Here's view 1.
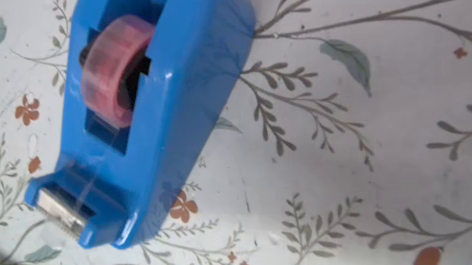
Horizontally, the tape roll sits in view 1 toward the left.
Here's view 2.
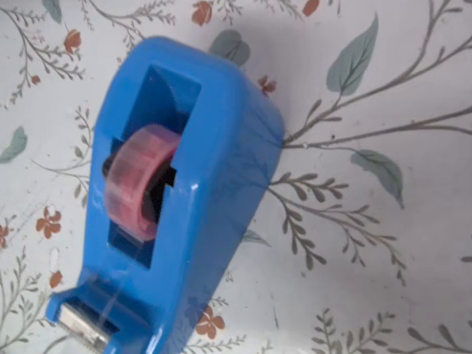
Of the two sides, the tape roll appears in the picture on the left.
